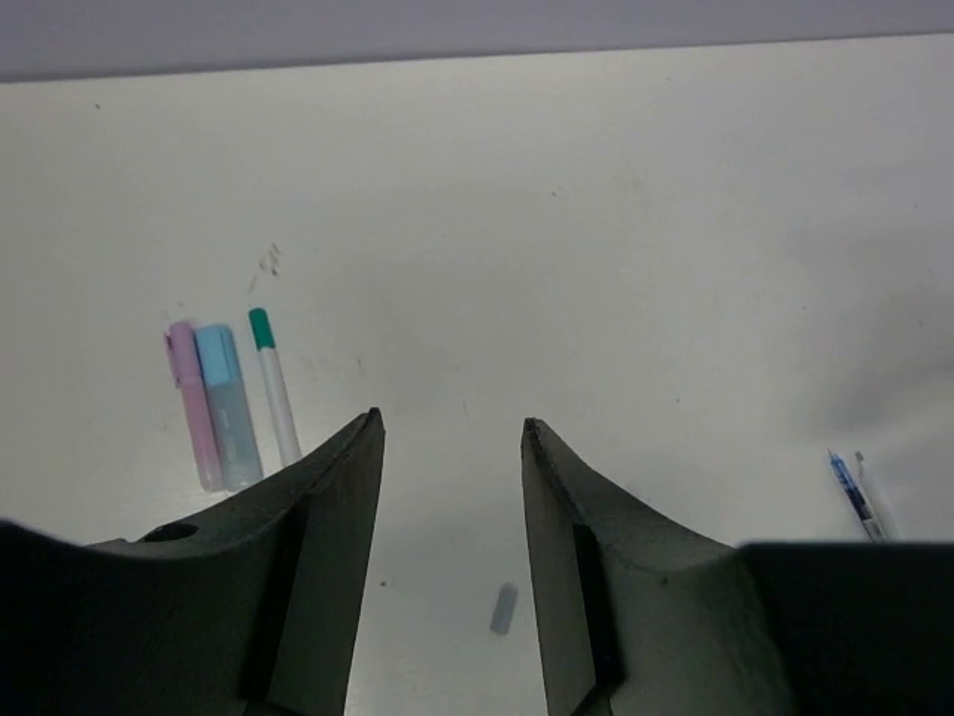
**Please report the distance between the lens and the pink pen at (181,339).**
Approximately 40.1 centimetres

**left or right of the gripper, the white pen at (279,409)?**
Left

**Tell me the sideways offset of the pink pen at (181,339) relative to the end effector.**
Left: 20.0 centimetres

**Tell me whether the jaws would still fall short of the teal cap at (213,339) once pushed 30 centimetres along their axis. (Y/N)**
N

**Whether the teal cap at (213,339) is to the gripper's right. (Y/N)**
N

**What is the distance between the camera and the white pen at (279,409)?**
Approximately 42.3 centimetres

